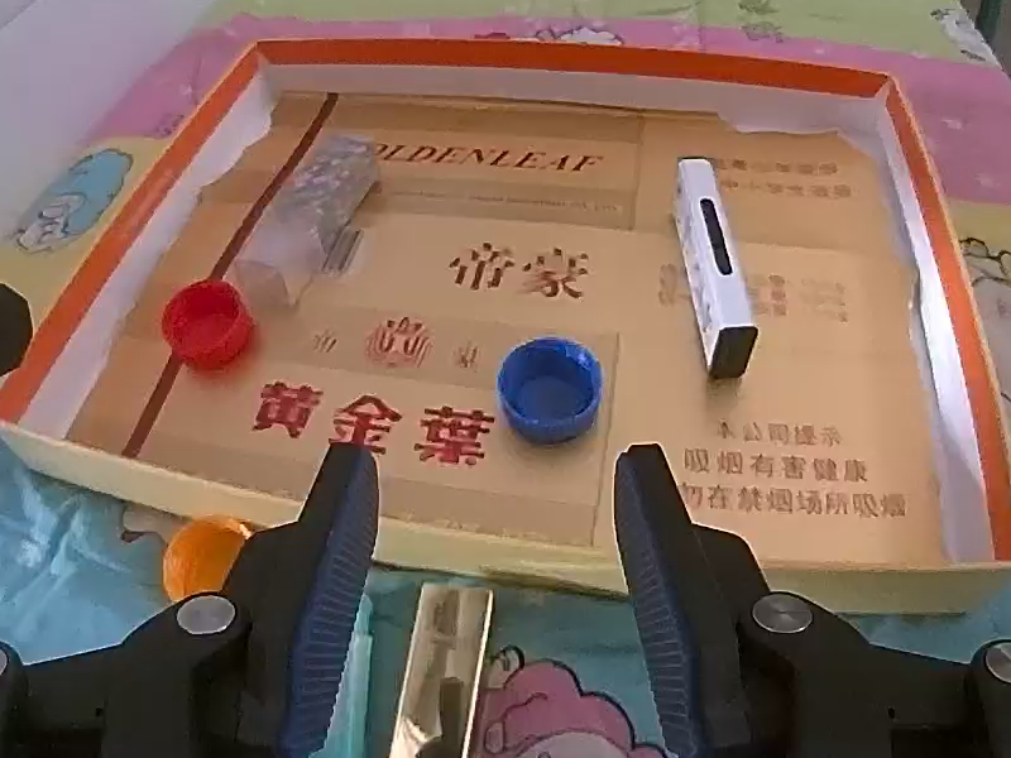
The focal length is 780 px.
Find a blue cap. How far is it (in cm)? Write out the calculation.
Pixel: (549, 389)
Edge pixels: (497, 391), (603, 391)
Size in the image = 603 - 497 = 106 px
Real size: about 3.2 cm
Distance = focal length * real size / size in the image = 780 * 3.2 / 106 = 23.5 cm
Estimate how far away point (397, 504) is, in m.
0.214
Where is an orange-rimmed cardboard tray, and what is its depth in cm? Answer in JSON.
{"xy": [920, 224], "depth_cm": 26.0}
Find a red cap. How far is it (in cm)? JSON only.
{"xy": [207, 324], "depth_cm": 26.0}
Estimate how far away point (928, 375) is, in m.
0.229
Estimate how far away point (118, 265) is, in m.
0.269
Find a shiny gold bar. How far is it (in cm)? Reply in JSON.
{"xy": [441, 700], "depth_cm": 16.0}
